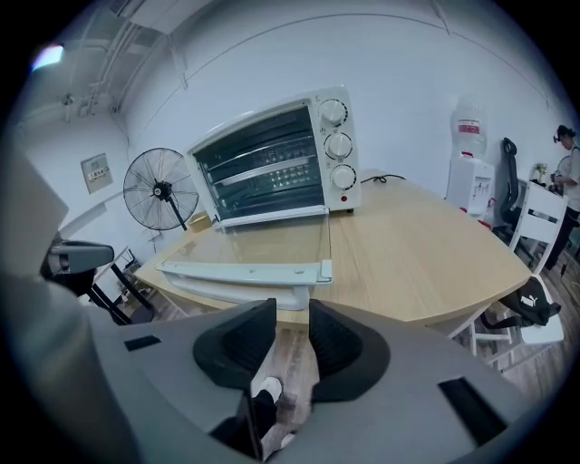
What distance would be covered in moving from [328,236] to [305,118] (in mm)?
251

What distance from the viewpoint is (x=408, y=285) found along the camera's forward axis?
0.13 meters

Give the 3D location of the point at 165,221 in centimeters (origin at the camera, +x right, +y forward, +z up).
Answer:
(-128.3, 109.5, 11.4)

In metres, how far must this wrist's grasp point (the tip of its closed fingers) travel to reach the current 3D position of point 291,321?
0.06

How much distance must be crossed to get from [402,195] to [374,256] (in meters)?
0.32

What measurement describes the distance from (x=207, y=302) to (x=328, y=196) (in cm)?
30.4

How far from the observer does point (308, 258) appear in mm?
222

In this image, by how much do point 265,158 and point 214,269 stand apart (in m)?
0.27

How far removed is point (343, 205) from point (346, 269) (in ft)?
0.52

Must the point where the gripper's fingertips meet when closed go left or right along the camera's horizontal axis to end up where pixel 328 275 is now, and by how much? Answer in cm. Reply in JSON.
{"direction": "right", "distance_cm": 4.1}

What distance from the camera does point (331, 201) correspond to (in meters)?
0.29

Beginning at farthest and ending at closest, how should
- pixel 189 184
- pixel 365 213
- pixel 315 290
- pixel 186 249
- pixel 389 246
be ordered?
pixel 189 184 > pixel 186 249 > pixel 365 213 > pixel 389 246 > pixel 315 290

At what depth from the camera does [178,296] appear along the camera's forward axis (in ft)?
0.67

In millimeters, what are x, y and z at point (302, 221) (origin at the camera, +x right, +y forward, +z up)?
(26, 343, 28)

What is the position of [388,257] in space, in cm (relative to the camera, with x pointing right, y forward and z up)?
(14.5, 17.9, -3.8)

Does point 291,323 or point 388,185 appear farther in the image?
point 388,185

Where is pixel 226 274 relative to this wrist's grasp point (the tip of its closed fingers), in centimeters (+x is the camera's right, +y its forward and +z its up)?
(-7.1, 4.3, 0.4)

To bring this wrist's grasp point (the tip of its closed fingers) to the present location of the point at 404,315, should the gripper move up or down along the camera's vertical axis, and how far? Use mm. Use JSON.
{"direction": "down", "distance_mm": 34}

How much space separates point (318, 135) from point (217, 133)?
22.9 centimetres

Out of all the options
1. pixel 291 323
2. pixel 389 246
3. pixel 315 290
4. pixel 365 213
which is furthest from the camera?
pixel 365 213

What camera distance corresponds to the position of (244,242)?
0.32 meters

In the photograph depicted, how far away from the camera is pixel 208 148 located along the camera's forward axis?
0.29 meters

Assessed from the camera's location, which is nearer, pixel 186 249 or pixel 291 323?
pixel 291 323

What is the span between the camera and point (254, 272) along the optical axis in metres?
0.15

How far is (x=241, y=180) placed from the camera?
0.36m

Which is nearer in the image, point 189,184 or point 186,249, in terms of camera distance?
point 186,249

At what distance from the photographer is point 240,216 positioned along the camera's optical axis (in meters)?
0.40
